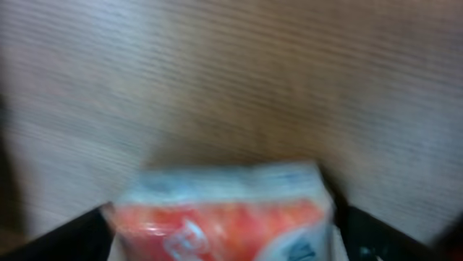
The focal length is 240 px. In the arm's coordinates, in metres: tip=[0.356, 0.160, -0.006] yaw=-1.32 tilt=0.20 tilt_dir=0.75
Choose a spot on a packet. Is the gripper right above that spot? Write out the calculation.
Packet: at (221, 218)
Spot straight below the gripper: (228, 215)
Offset right in the picture ≈ 0.000 m
Offset up in the picture ≈ 0.012 m
Picture right, in the arm's axes = (cos(yaw), sin(yaw)) = (cos(-1.32), sin(-1.32)) = (0.248, -0.969)
Picture up, in the arm's axes = (-sin(yaw), cos(yaw)) = (0.969, 0.248)
Move = offset right × picture right + offset up × picture up = 0.000 × (0.248, -0.969) + 0.012 × (0.969, 0.248) = (0.012, 0.003) m
Goal = tip + move = (0.356, 0.160) + (0.012, 0.003) = (0.368, 0.163) m
Length of the move = √(0.012² + 0.003²) = 0.012 m
Lined up (within 0.02 m)? 0.012 < 0.02, so yes
